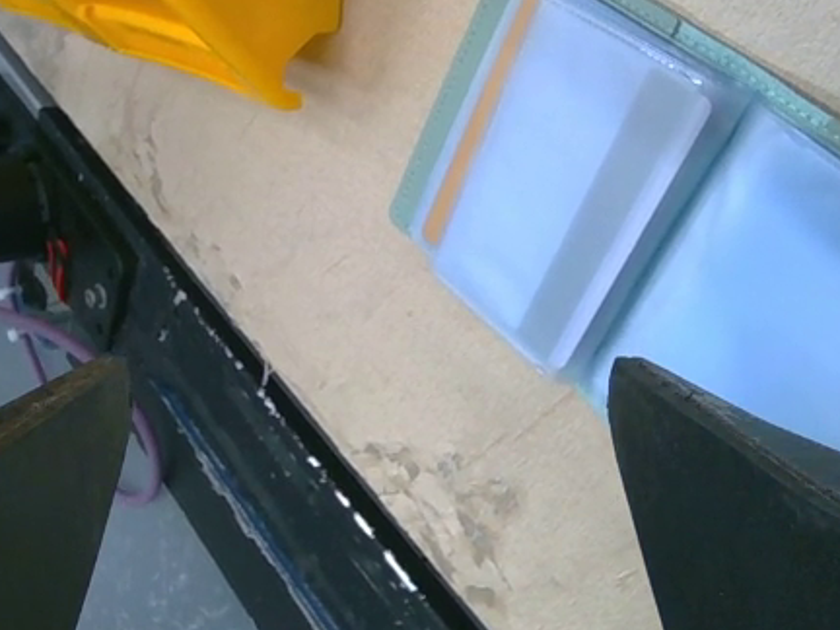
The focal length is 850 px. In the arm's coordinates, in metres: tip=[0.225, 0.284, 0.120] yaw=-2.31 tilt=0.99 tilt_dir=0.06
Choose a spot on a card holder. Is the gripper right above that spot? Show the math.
Card holder: at (654, 212)
Going straight down, the gripper lands at: (661, 285)
Gap right in the picture ≈ -0.001 m
Gap up in the picture ≈ 0.019 m
Picture right, in the arm's axes = (cos(yaw), sin(yaw)) = (cos(-2.31), sin(-2.31)) = (-0.674, -0.739)
Picture up, in the arm's axes = (-sin(yaw), cos(yaw)) = (0.739, -0.674)
Move = gap right × picture right + gap up × picture up = -0.001 × (-0.674, -0.739) + 0.019 × (0.739, -0.674) = (0.015, -0.012) m
Goal = tip + move = (0.225, 0.284) + (0.015, -0.012) = (0.240, 0.272) m
Distance to move = √(0.015² + (-0.012)²) = 0.019 m
Lined up (within 0.02 m)? 0.019 < 0.02, so yes
